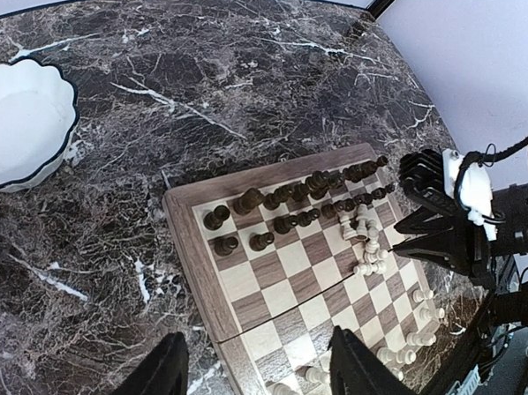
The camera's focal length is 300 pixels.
Counting only the direction the gripper points, the board near (272, 303) is ahead of the jaw tips by 5 inches.
To line the gripper up with the small white scalloped dish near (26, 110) in its own frame, it must move 2 inches up.
Measured along the approach axis, the fingertips are short of the small white scalloped dish by 8 inches.
To bring the tool in line with the small white scalloped dish, nudge it left.
